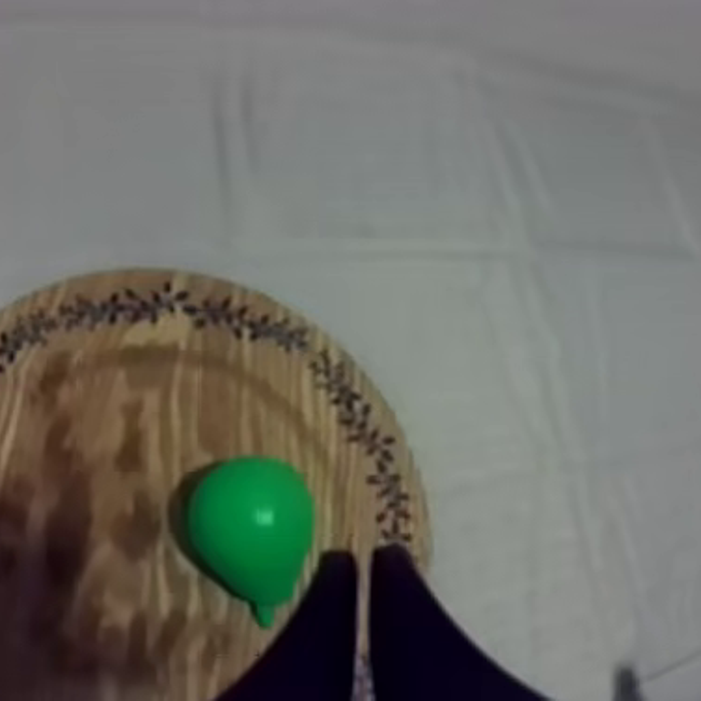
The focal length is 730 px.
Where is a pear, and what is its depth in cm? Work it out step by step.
Location: (248, 526)
Edge pixels: (199, 474), (303, 570)
Apparent size = √((303 − 199)² + (570 − 474)²) = 142 px
True size ≈ 8.3 cm
Depth = focal length × true size ÷ apparent size = 730 × 8.3 ÷ 142 = 42.7 cm
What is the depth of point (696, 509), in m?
0.569
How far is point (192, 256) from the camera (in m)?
0.497
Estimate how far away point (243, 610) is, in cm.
42.1
